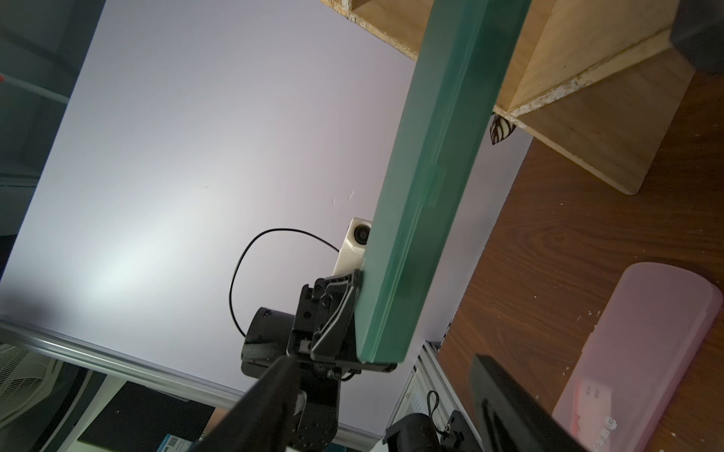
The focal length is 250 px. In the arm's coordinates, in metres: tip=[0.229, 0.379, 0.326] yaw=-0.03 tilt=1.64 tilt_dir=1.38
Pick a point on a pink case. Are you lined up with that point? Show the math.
Pink case: pixel (662, 308)
Going straight down, the gripper lands: below the image
Gap right in the image ≈ 0.060 m
Gap up in the image ≈ 0.148 m
Image right, in the arm's axes = (cos(yaw), sin(yaw)) = (cos(-0.03), sin(-0.03)) = (1.000, -0.030)
Image up, in the arm's axes = (-sin(yaw), cos(yaw)) = (0.030, 1.000)
Move = gap right * image right + gap up * image up = 0.060 * (1.000, -0.030) + 0.148 * (0.030, 1.000) = (0.064, 0.146) m
New position = tip + move = (0.229, 0.379) + (0.064, 0.146) = (0.293, 0.525) m
Length of the move = sqrt(0.064^2 + 0.146^2) = 0.159 m
Lined up (within 0.02 m)? 0.159 >= 0.02, so no
